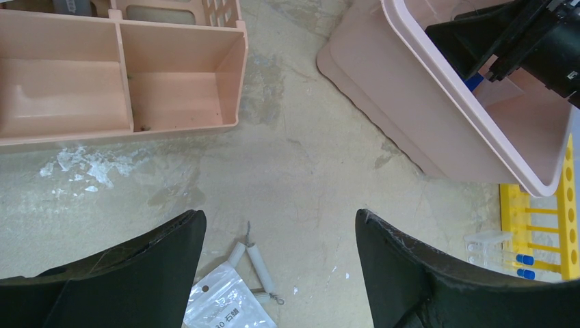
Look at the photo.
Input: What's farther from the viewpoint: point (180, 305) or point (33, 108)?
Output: Point (33, 108)
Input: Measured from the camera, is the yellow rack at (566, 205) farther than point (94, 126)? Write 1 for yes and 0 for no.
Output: 1
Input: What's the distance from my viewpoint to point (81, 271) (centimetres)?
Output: Approx. 7.1 centimeters
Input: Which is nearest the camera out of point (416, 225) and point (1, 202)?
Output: Point (1, 202)
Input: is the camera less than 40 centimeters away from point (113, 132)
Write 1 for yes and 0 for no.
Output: 1
